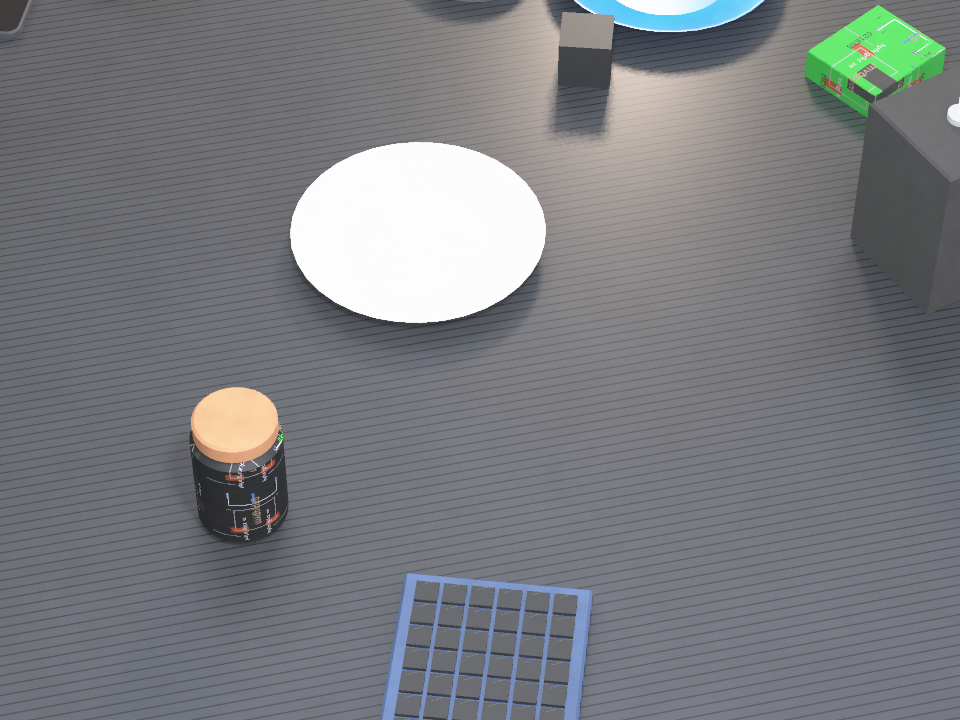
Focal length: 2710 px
Along the viewing direction, how far away is the plate at pixel 418,232? Answer in a sentence.
Answer:
The estimated depth of the plate at pixel 418,232 from the camera is 2.11 m.
I want to know how far the cube at pixel 585,50 is from the camera. Answer in a sentence.
Answer:
The range from the camera to the cube at pixel 585,50 is 2.20 m.
Let me check the distance from the plate at pixel 418,232 to the box at pixel 873,59. Answer in a sentence.
Answer:
A straight line from the plate at pixel 418,232 to the box at pixel 873,59 would be 0.41 m long.
Let me know the depth of the jar at pixel 238,465. Tell me briefly.
Answer:
The depth of the jar at pixel 238,465 is 1.84 m.
